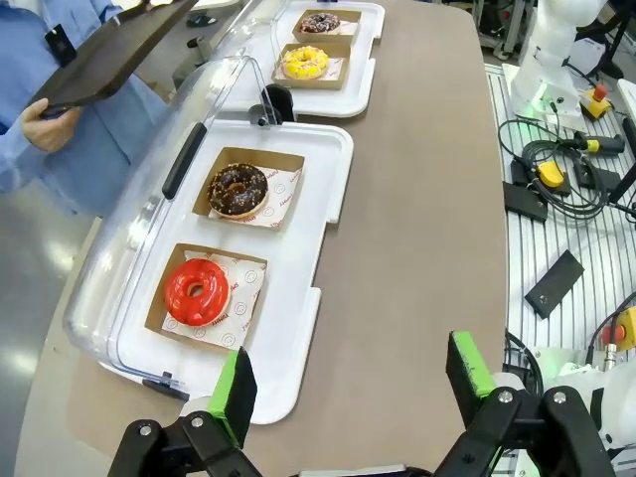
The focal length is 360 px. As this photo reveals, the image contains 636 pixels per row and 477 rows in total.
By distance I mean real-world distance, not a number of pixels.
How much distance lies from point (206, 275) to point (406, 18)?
88.0 centimetres

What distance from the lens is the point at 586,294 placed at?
62.8cm

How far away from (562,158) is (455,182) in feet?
1.675

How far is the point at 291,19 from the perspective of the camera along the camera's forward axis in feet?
2.655

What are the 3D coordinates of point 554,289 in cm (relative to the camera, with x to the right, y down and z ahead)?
(51.0, 9.2, 63.5)

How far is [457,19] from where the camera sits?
2.838 feet

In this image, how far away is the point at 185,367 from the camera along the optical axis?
41.7 cm

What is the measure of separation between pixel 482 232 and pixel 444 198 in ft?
0.269

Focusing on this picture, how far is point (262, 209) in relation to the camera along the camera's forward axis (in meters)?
0.526

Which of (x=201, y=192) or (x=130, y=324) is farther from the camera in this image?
(x=201, y=192)

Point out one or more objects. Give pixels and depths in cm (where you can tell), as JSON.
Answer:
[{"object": "chocolate crumb-topped donut", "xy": [238, 189], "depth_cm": 53.4}, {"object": "red glazed ring donut", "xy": [197, 290]}, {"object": "brown desk", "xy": [416, 199], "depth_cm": 55.1}]

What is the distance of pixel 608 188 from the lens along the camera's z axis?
2.378 ft

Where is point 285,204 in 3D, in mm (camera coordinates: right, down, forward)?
(-37, -61, 527)

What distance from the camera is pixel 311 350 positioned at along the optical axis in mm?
440

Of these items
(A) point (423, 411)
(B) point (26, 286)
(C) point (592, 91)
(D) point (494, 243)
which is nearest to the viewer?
(A) point (423, 411)

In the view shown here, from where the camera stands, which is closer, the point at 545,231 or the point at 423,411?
the point at 423,411

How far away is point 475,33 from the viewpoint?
2.705 ft

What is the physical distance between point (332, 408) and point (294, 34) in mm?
776
